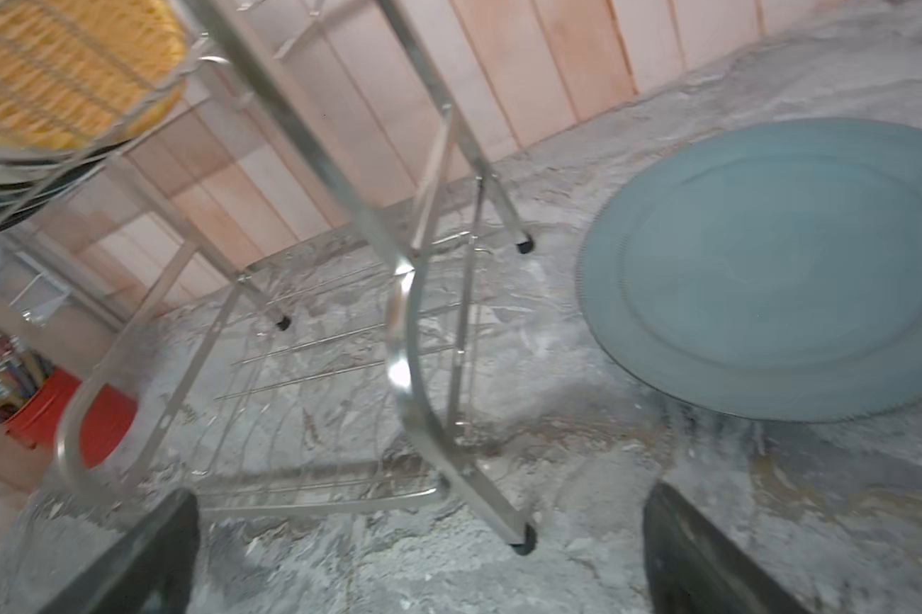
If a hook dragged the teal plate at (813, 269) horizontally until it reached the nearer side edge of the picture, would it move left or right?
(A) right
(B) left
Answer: A
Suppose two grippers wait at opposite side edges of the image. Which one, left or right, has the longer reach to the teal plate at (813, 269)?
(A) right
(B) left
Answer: B
